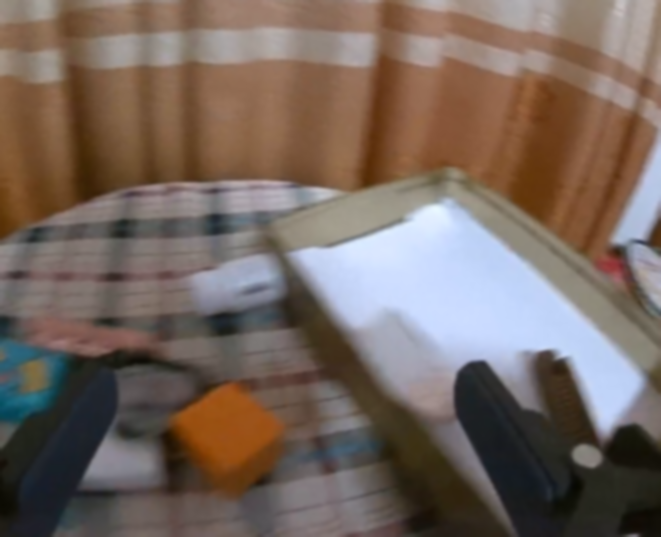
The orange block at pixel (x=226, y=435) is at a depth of 19 cm.
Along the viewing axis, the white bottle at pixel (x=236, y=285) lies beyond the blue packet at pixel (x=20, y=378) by 9 cm.
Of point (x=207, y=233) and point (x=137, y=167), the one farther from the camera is point (x=137, y=167).
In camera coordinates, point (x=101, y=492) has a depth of 18 cm.
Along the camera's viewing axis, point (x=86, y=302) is 28 cm out.
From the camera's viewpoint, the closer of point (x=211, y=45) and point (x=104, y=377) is point (x=104, y=377).
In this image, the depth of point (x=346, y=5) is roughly 35 cm.
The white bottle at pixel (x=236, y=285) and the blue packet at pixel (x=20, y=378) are 15 cm apart.
